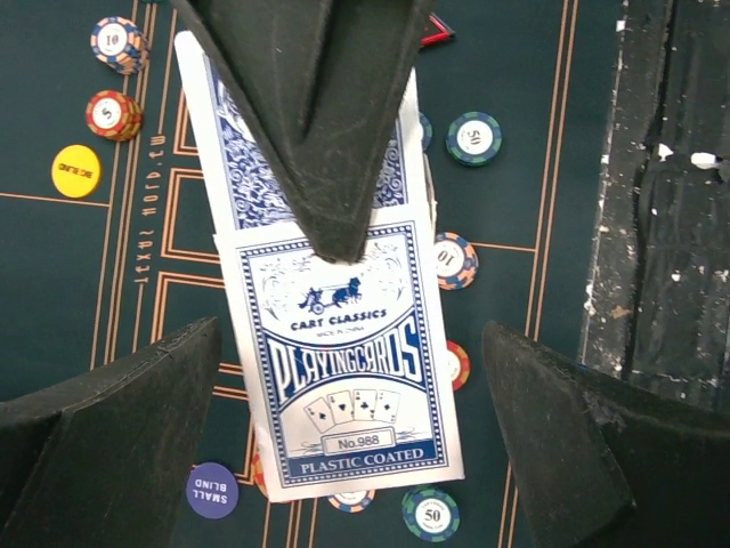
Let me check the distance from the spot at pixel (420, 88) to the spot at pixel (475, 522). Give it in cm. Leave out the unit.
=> 35.2
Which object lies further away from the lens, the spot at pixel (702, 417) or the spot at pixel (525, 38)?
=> spot at pixel (525, 38)
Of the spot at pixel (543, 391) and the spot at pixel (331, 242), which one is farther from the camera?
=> spot at pixel (331, 242)
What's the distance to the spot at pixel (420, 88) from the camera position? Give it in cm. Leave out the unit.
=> 36.3
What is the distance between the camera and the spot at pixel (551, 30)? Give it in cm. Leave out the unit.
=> 35.0
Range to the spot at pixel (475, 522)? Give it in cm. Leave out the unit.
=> 35.3
